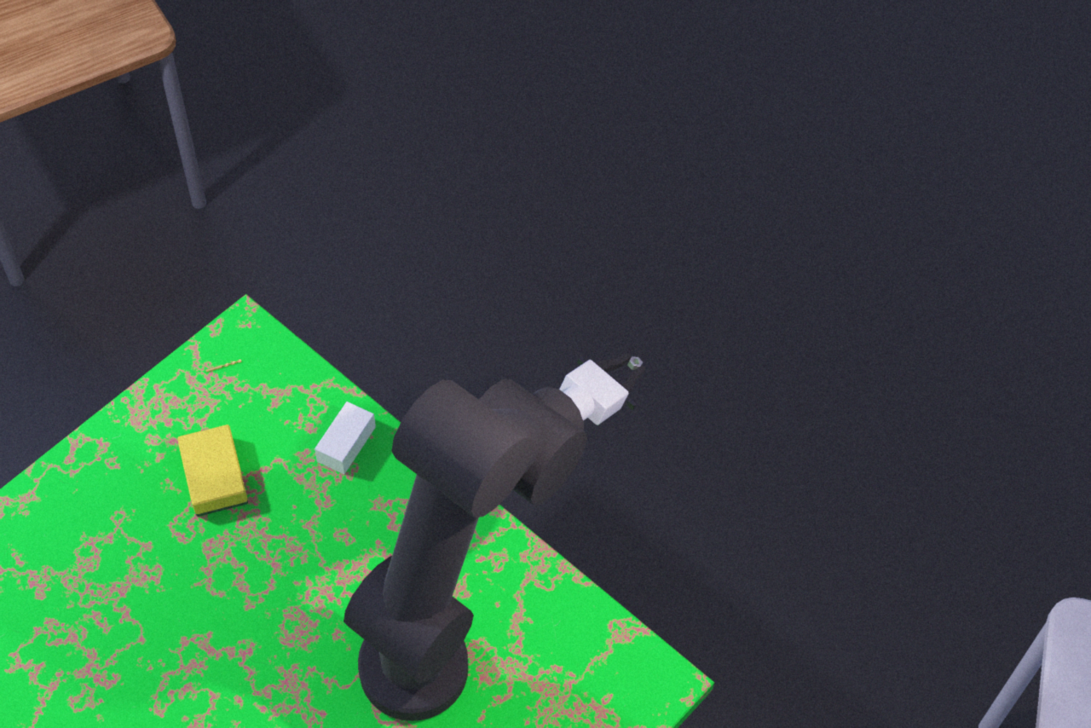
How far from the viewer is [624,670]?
218.5 cm

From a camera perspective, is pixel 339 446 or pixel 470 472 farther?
pixel 339 446

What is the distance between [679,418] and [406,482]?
90.7cm

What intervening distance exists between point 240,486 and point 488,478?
0.58 m

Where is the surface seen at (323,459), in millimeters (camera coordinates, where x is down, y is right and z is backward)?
(132, -305, -2325)

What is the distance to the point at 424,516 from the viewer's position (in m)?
1.89

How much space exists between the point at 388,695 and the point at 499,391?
1.379ft

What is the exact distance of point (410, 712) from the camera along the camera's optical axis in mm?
2113

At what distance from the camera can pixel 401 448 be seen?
6.056ft

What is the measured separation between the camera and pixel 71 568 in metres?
2.24

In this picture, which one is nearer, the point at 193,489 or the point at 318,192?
the point at 193,489

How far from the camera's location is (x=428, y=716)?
2.13 meters

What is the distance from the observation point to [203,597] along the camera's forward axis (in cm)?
222.5

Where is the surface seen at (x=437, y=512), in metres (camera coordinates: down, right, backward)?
(0.165, -0.119, -1.875)

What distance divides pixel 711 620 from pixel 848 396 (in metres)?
0.53

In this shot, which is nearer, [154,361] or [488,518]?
[488,518]

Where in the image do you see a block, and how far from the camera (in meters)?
(345, 437), 2.320 meters

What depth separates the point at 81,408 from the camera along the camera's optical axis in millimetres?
3096
